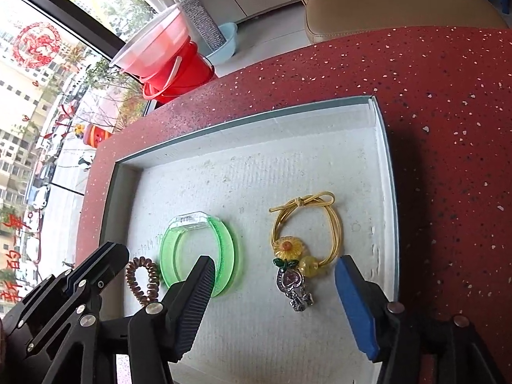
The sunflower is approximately 2.0 cm in width.
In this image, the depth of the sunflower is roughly 15.4 cm.
